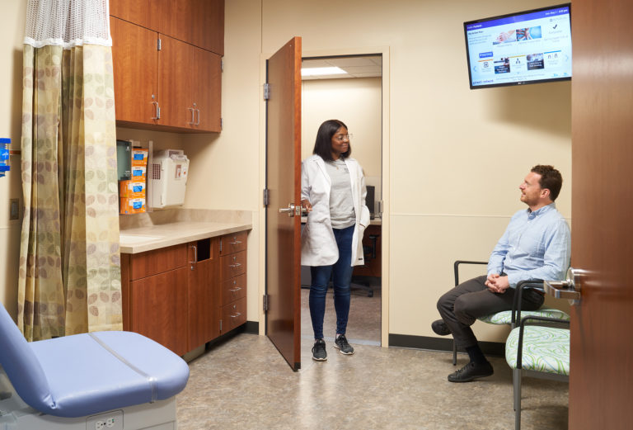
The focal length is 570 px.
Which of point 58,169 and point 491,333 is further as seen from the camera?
point 491,333

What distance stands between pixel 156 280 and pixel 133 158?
3.09ft

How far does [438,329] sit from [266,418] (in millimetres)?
1400

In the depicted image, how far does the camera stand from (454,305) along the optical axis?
11.0 feet

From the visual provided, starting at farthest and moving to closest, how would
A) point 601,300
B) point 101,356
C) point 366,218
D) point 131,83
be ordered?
point 366,218, point 131,83, point 101,356, point 601,300

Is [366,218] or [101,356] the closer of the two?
[101,356]

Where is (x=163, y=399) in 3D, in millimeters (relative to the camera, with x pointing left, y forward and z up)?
(399, 1495, -482)

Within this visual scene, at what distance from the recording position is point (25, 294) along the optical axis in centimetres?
281

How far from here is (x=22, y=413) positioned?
1353mm

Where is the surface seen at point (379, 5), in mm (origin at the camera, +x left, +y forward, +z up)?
(-439, 3988, 1459)

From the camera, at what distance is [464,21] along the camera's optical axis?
3797 mm

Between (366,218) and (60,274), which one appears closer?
(60,274)

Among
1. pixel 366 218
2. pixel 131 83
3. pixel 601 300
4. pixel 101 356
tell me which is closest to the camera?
pixel 601 300

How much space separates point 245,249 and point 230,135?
873 mm

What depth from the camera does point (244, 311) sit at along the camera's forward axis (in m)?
4.34

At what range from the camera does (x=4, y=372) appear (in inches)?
53.6

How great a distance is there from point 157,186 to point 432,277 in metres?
2.02

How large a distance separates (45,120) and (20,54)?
41cm

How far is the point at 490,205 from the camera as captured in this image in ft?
12.5

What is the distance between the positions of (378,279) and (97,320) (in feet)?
13.6

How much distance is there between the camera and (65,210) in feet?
9.30

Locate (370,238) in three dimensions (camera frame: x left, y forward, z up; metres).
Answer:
(-0.58, 6.18, -0.26)

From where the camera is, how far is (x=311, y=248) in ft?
12.4
